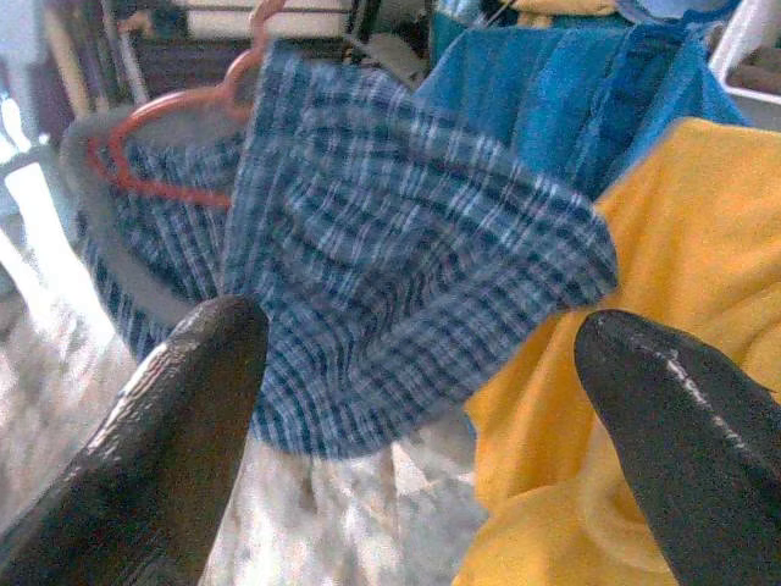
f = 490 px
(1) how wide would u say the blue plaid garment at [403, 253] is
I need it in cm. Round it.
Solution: 22cm
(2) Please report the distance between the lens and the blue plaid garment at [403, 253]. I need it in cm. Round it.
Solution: 30cm
